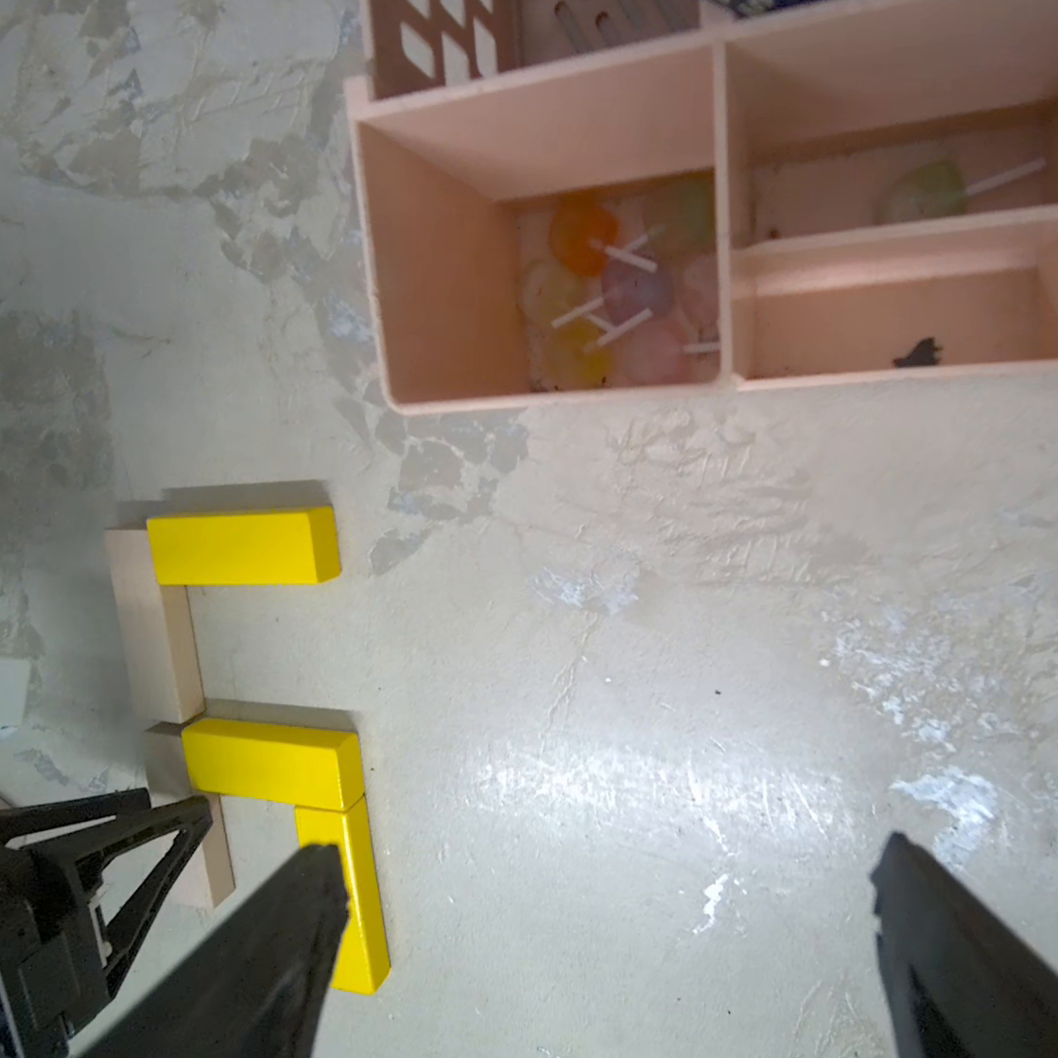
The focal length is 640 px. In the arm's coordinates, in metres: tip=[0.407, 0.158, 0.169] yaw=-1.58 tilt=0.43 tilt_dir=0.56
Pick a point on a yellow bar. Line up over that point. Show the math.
Yellow bar: pixel (231, 549)
Spot straight below the gripper: (710, 635)
Offset right in the picture ≈ -0.211 m
Offset up in the picture ≈ 0.025 m
Picture right, in the arm's axes = (cos(yaw), sin(yaw)) = (cos(-1.58), sin(-1.58)) = (-0.009, -1.000)
Picture up, in the arm's axes = (-sin(yaw), cos(yaw)) = (1.000, -0.009)
Move = offset right * picture right + offset up * picture up = -0.211 * (-0.009, -1.000) + 0.025 * (1.000, -0.009) = (0.027, 0.211) m
Target = tip + move = (0.407, 0.158) + (0.027, 0.211) = (0.434, 0.369) m
Distance to move = sqrt(0.027^2 + 0.211^2) = 0.213 m
Lined up before the move (within 0.02 m)? 0.213 >= 0.02, so no
